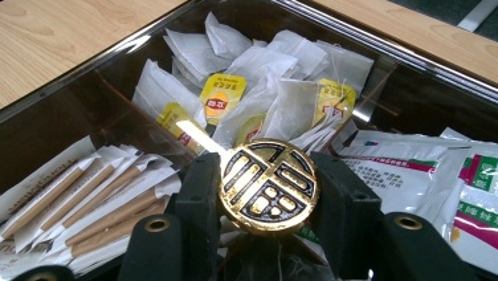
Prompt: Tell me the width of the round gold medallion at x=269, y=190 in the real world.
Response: approx. 0.030 m

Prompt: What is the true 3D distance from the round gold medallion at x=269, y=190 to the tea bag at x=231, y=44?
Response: approx. 0.136 m

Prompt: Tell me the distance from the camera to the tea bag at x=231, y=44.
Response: approx. 0.193 m

